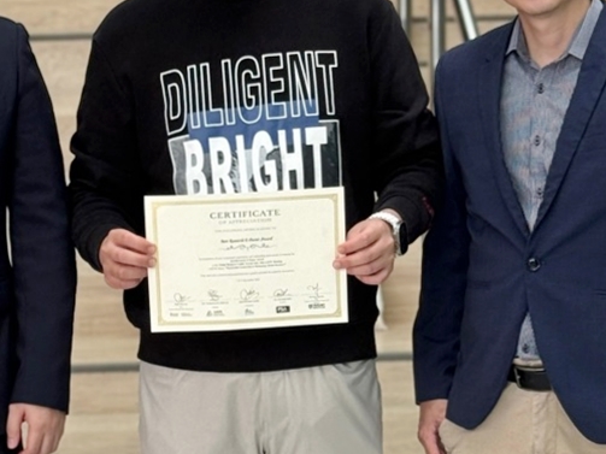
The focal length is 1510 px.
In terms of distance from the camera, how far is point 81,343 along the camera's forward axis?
3.89 meters

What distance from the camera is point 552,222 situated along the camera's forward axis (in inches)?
83.5

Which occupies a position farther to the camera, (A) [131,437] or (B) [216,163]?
(A) [131,437]

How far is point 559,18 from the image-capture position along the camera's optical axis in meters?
2.15

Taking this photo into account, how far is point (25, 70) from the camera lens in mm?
2240

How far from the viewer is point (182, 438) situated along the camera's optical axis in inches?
84.0

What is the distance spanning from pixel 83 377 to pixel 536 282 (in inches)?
70.3

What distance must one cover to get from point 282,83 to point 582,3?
0.45 metres

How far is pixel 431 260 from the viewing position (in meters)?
2.29

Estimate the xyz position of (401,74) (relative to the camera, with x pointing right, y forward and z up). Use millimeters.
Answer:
(143, 2188, 222)

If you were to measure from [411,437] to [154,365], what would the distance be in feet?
5.05

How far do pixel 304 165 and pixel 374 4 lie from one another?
270mm

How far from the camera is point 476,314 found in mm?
2190

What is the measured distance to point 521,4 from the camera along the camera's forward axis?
2127 mm

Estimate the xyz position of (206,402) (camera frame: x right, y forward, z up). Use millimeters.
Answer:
(-136, 2131, -248)

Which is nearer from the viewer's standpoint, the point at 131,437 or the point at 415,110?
the point at 415,110

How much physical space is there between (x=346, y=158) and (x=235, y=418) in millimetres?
403

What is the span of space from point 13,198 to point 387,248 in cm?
58

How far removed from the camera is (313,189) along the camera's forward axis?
2.06 m

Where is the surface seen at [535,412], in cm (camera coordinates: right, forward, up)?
(33, 215, -26)
